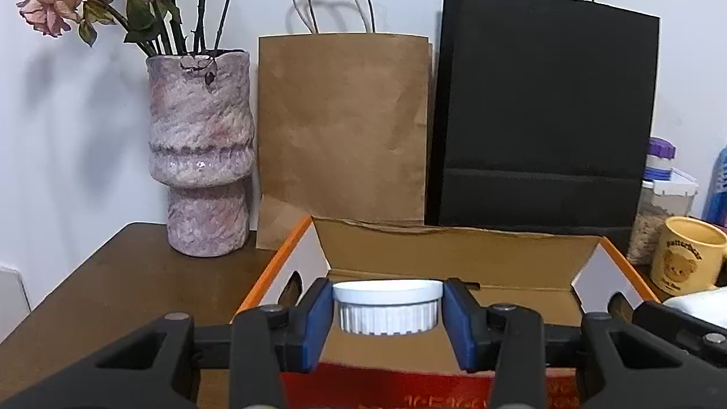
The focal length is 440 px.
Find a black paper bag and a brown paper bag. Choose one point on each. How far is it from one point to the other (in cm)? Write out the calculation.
Black paper bag: at (546, 84), depth ≈ 44.9 cm
Brown paper bag: at (340, 100), depth ≈ 49.8 cm
Gap across the image ≈ 22.7 cm
Depth gap = 49.8 - 44.9 = 4.9 cm
Distance = √(gap across the image² + depth gap²) = √(22.7² + 4.9²) = 23.2 cm
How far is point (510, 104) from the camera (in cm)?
45.5
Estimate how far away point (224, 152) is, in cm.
46.4
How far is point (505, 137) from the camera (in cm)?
46.3
